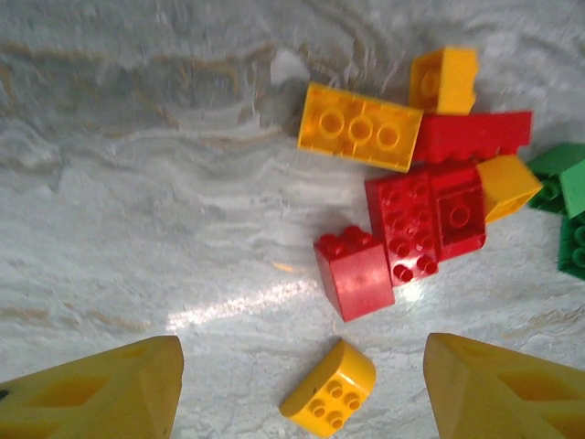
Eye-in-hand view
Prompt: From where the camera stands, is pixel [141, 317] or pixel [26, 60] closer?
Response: pixel [26, 60]

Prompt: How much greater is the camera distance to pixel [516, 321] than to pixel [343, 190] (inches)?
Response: 2.2

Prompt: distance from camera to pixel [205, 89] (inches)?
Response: 7.3

